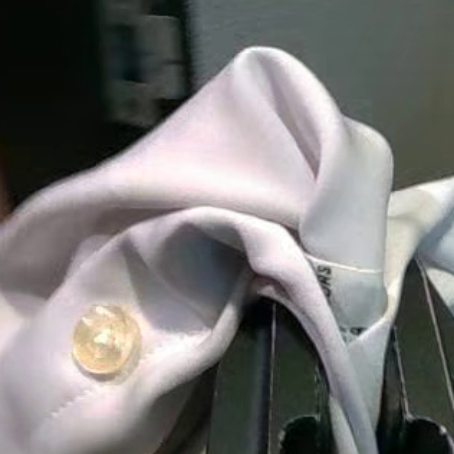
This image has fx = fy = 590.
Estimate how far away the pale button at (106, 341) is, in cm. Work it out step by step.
Actual size ≈ 1.1 cm
Endpoints: (106, 305), (106, 380)
Size in pixels = 380 − 305 = 75 px
Distance from the camera = focal length × actual size / size in pixels = 590 × 1.1 / 75 = 8.7 cm
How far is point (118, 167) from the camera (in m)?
0.100
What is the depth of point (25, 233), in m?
0.109
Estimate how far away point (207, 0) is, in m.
0.288
